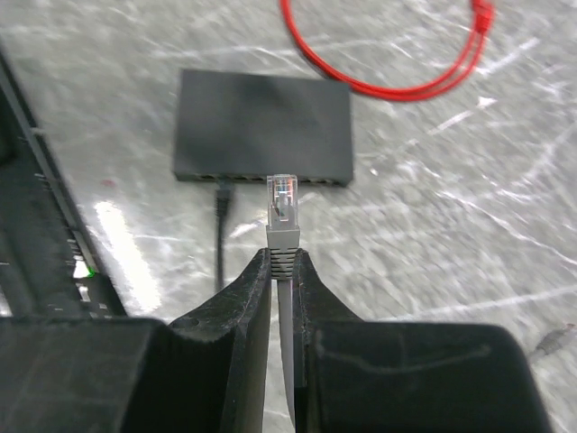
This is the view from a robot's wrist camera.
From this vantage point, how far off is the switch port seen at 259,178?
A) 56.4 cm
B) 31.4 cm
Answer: B) 31.4 cm
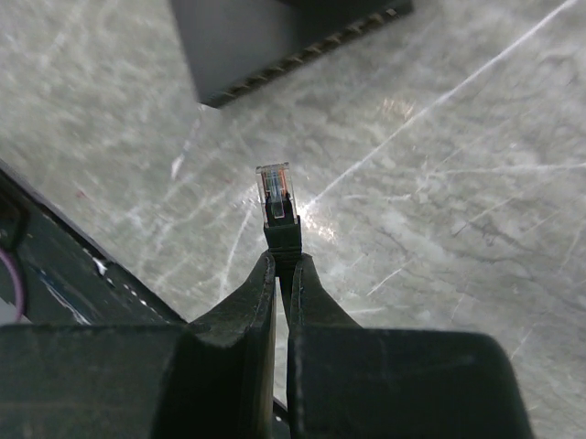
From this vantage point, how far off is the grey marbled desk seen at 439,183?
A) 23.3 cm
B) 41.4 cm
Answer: A) 23.3 cm
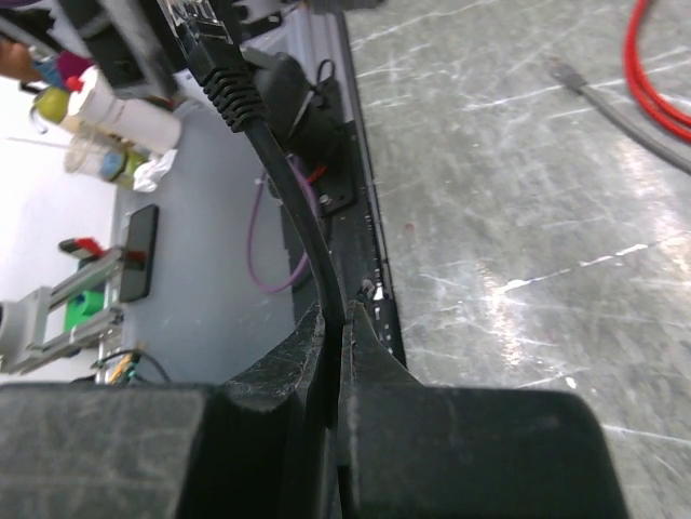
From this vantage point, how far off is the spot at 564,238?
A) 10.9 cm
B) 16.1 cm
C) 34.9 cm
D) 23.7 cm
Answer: C) 34.9 cm
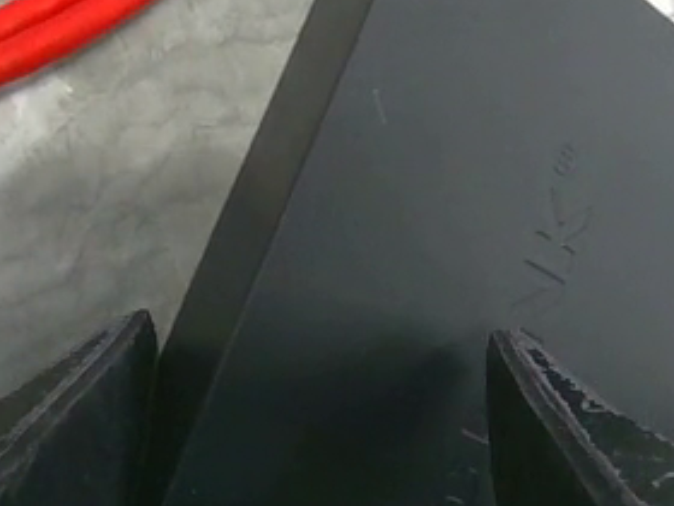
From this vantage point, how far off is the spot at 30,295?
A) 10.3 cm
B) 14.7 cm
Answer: B) 14.7 cm
